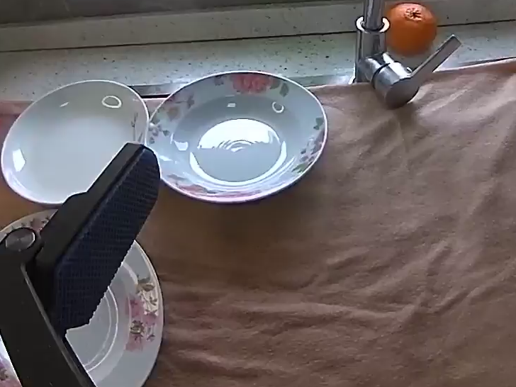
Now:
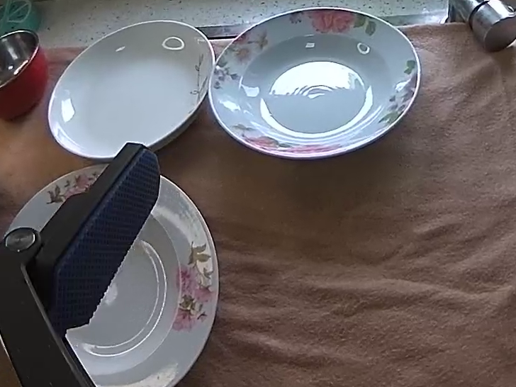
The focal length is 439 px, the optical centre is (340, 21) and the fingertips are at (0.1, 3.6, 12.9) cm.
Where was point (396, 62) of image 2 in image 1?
[307, 119]
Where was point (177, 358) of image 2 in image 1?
[132, 375]
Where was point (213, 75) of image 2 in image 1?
[148, 131]
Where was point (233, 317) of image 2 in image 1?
[176, 338]
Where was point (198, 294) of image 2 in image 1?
[146, 319]
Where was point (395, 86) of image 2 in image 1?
[305, 140]
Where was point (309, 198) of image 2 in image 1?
[234, 237]
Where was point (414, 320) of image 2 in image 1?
[331, 335]
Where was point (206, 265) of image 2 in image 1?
[151, 294]
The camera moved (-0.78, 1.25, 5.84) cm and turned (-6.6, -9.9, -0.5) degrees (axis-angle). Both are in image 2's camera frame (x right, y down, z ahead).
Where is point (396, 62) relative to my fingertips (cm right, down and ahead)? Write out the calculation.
In image 1: (307, 119)
Lens distortion: too large to triangulate
Depth ≈ 38.0 cm
Right of the camera = (x - centre x) × depth / focal length = (396 - 340) × 38.0 / 439 = 4.8 cm
Down from the camera = (y - centre y) × depth / focal length = (62 - 21) × 38.0 / 439 = 3.5 cm
From the fingertips = (right, down, depth) - fingertips = (4.8, 3.5, 38.0) - (0.1, 3.6, 12.9) = (4.7, -0.1, 25.1) cm
Between the fingers? no
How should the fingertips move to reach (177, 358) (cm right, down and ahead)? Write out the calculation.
In image 1: (132, 375)
Lens distortion: too large to triangulate
Depth ≈ 19.9 cm
Right of the camera ≈ -10.2 cm
Down from the camera ≈ 21.1 cm
From the fingertips = (right, down, depth) - fingertips = (-10.2, 21.1, 19.9) - (0.1, 3.6, 12.9) = (-10.3, 17.5, 7.0) cm
Between the fingers? no
